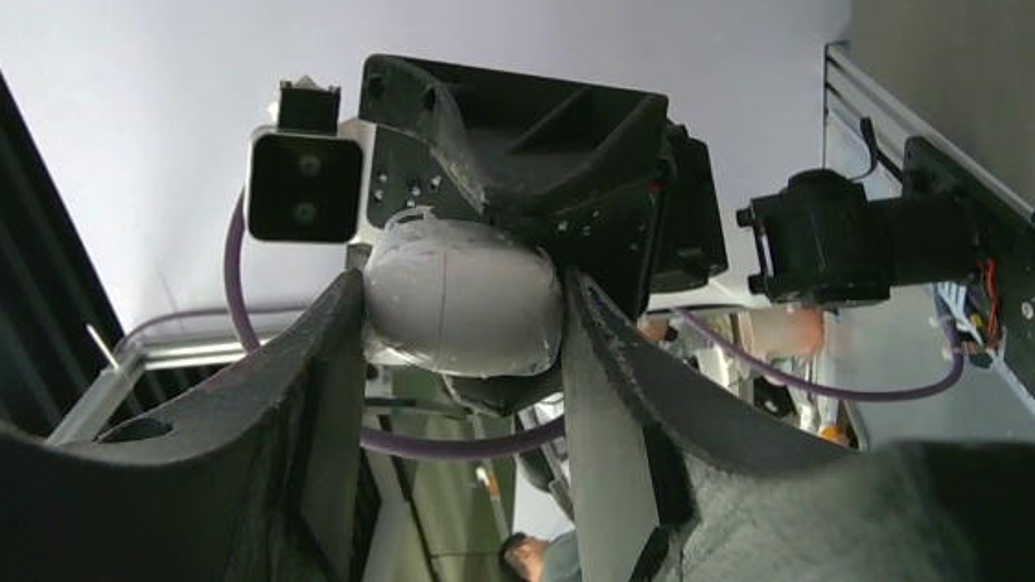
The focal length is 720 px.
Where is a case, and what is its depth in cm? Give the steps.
Location: (459, 299)
Endpoints: (445, 374), (483, 224)
Apparent size = sqrt((483 - 445)^2 + (374 - 224)^2) = 155 px
Real size: about 3.1 cm
Depth = focal length * real size / apparent size = 720 * 3.1 / 155 = 14.4 cm
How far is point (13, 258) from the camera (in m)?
2.009
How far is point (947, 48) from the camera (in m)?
0.506
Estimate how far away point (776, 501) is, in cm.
4.5
